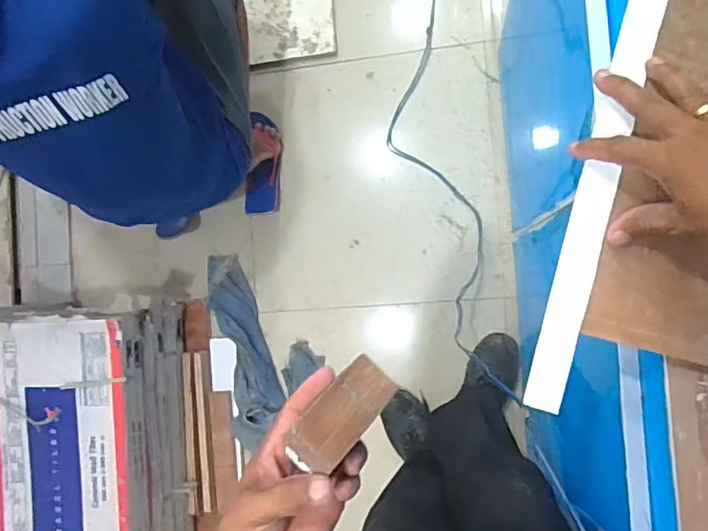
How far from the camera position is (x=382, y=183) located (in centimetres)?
129.8

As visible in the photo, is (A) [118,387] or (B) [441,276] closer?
(A) [118,387]

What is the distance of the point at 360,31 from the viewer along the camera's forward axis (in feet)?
4.291

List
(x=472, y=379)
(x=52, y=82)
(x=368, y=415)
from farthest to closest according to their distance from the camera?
1. (x=472, y=379)
2. (x=52, y=82)
3. (x=368, y=415)

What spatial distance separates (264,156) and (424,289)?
0.497 m

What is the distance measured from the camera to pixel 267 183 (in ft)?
4.338

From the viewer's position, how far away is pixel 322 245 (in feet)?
4.393

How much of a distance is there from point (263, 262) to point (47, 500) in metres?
0.674

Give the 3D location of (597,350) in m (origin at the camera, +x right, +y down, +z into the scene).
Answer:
(0.260, 0.091, 0.575)

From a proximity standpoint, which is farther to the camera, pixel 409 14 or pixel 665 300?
pixel 409 14

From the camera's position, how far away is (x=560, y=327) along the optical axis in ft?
1.474

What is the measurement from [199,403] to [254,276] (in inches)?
13.18

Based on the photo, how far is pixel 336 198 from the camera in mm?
1327

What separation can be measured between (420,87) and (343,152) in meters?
0.236

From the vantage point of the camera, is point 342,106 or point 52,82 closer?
point 52,82

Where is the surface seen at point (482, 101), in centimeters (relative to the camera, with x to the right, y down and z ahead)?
(30.0, -38.2, 126.0)

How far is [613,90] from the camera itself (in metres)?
0.424

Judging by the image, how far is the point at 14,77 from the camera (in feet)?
2.193

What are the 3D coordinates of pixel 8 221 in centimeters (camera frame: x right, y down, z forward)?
(-87.9, -11.2, 137.6)

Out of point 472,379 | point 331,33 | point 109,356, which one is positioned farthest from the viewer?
point 331,33

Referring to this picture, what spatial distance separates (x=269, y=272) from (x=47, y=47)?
0.770 meters

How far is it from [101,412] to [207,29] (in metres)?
0.763

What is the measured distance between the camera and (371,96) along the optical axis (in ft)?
4.278
